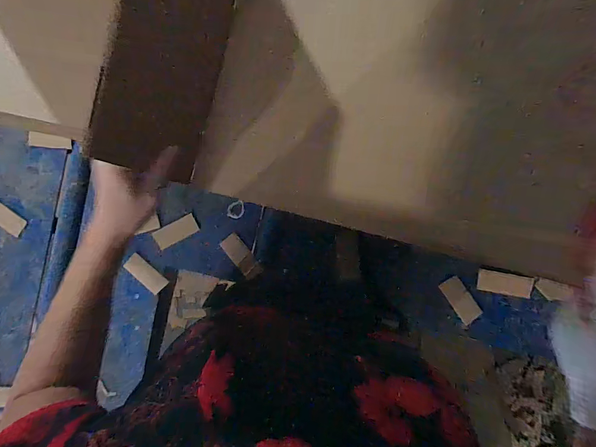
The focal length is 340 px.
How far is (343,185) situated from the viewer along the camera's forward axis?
56.6 centimetres

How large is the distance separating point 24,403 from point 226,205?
1.248 feet

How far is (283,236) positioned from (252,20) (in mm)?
330

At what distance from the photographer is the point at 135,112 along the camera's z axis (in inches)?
11.08

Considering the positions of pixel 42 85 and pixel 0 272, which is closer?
pixel 42 85

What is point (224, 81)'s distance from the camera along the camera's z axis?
0.379 m

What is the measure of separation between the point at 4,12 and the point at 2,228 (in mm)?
370

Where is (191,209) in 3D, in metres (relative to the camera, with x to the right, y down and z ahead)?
(-0.194, -0.025, 0.589)

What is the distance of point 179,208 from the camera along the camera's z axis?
23.05 inches

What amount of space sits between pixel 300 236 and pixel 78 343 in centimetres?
35.9

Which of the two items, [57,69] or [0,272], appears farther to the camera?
[0,272]

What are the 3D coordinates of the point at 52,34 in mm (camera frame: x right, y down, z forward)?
(-395, -303, 501)

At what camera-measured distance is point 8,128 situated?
547 millimetres

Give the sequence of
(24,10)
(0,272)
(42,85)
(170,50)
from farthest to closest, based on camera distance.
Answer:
(0,272) > (42,85) > (24,10) > (170,50)

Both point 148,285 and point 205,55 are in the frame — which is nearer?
point 205,55

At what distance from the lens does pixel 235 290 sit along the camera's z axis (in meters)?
0.597

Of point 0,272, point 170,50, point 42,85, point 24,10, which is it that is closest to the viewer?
point 170,50

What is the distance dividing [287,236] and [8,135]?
0.531m

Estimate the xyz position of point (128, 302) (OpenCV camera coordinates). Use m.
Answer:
(-0.314, 0.145, 0.590)

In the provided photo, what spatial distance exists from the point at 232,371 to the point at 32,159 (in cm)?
60.9

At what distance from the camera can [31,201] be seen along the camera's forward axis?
591mm

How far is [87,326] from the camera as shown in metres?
0.328

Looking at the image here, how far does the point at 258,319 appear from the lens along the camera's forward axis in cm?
29.5
